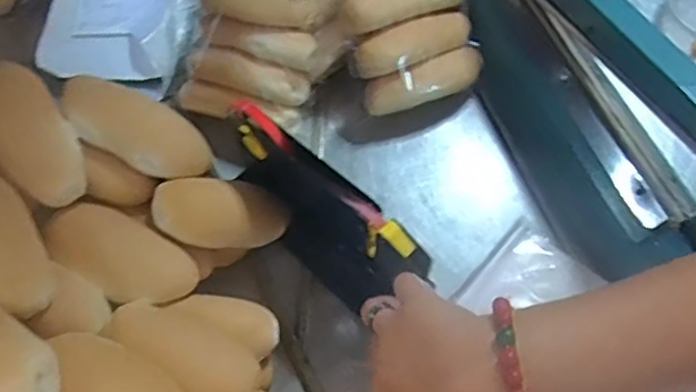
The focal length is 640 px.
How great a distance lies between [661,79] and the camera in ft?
1.517

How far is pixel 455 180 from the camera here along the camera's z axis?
624 mm

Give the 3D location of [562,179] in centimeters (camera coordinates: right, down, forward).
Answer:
(19.6, -1.5, 58.6)

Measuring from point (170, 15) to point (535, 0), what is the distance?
38.2 centimetres

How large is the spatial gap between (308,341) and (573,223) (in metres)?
0.261

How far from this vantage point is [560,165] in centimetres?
58.6

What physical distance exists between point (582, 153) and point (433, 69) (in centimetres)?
15.9

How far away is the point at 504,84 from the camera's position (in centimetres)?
63.0

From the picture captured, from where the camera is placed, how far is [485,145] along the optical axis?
2.093ft

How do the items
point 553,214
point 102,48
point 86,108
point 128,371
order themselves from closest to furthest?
point 128,371 < point 86,108 < point 553,214 < point 102,48

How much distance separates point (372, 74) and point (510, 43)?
133mm

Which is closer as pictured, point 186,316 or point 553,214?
point 186,316

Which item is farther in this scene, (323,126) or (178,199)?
(323,126)

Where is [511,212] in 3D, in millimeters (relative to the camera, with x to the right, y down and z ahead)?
(155, 16, 607)

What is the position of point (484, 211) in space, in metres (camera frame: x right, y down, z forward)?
(0.130, 0.015, 0.610)

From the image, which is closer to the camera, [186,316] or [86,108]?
[186,316]

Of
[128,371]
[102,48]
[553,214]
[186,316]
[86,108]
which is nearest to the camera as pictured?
[128,371]

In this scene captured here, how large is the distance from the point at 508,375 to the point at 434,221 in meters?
0.305

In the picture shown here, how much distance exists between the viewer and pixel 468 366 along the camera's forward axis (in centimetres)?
32.1

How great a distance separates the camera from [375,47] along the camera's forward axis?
596 mm

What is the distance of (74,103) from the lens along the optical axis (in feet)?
1.725

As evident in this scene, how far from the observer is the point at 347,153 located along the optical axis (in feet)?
2.090

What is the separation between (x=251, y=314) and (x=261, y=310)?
1.1 centimetres
